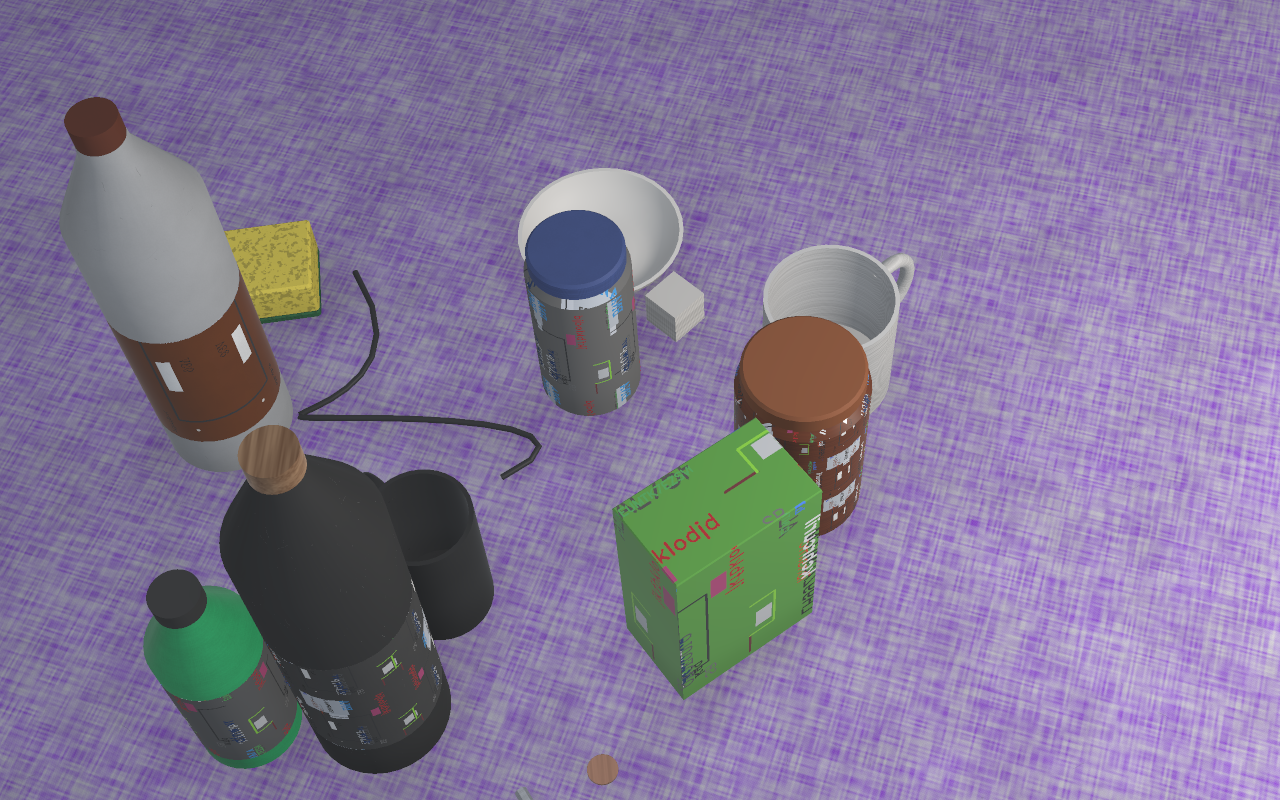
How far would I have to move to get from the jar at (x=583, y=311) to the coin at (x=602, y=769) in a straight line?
Roughly 28.6 centimeters.
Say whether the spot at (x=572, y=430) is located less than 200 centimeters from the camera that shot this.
Yes.
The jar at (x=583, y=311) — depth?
Roughly 107.4 centimeters.
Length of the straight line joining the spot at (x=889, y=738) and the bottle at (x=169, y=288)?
Roughly 51.5 centimeters.
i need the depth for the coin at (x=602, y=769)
Roughly 103.9 centimeters.
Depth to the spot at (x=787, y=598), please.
Roughly 104.7 centimeters.
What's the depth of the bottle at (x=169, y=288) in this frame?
Roughly 100.4 centimeters.
